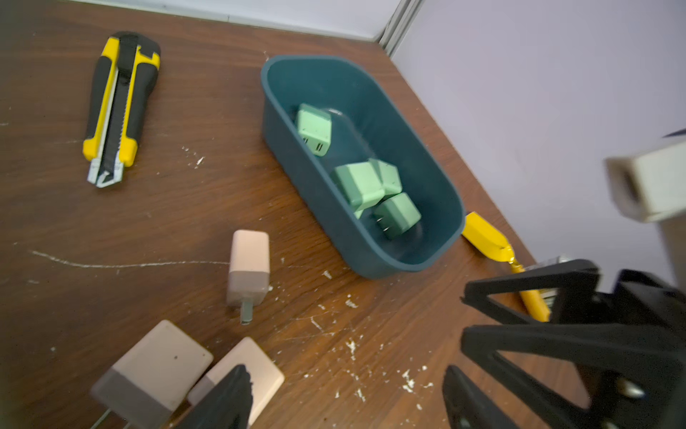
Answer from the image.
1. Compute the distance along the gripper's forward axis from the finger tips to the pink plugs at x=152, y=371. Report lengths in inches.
That'd be 1.0 in.
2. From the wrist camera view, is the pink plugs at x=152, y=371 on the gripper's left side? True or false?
True
